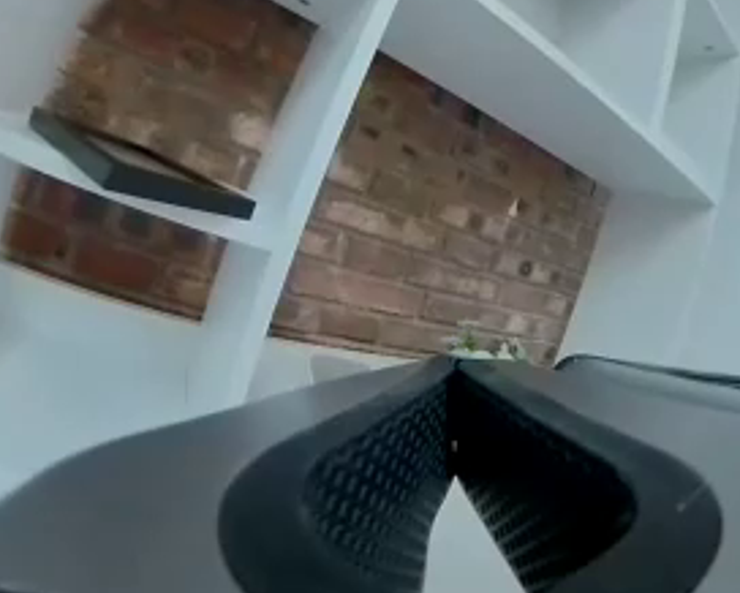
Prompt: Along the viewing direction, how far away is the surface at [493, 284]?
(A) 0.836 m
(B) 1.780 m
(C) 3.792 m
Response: A

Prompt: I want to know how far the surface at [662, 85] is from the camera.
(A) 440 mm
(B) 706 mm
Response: A

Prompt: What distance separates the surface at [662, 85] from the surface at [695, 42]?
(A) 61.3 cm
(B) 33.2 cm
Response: B

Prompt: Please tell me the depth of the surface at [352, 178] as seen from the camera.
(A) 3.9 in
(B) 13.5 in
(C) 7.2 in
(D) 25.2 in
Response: D

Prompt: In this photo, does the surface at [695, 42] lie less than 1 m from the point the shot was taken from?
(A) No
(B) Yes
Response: B

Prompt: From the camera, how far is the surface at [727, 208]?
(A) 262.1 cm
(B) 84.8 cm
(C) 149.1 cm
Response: B

